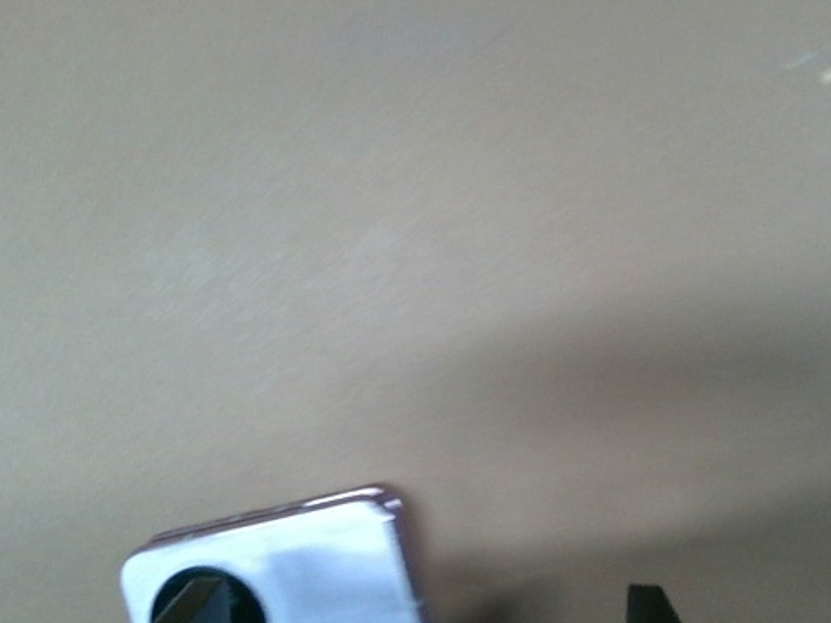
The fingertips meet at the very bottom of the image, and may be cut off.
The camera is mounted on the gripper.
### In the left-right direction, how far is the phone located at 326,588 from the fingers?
2.9 centimetres to the left.

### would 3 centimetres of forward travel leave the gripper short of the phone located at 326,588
No.

